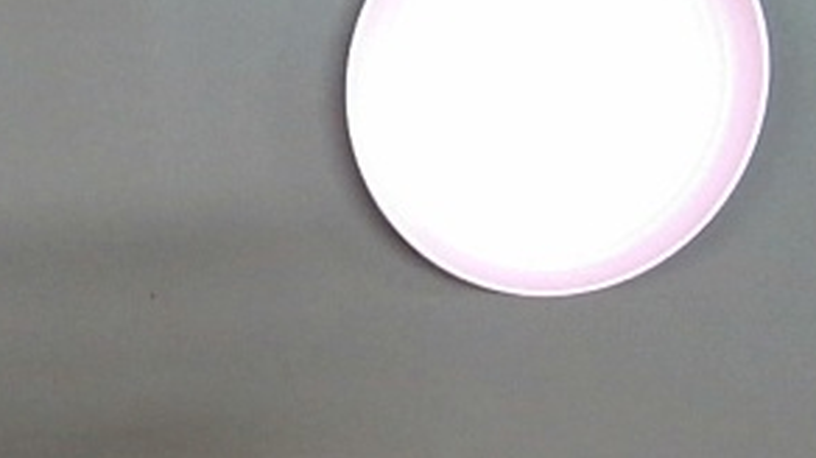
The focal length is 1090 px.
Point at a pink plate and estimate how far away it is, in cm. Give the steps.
Position in the image: (560, 46)
Opposite edges: (347, 80), (767, 80)
Span in the image = 767 - 347 = 420 px
Actual span ≈ 19.6 cm
Depth = focal length × actual span / span in the image = 1090 × 19.6 / 420 = 50.9 cm
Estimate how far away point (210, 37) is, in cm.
53.1
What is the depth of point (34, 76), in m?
0.541
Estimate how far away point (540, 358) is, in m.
0.564
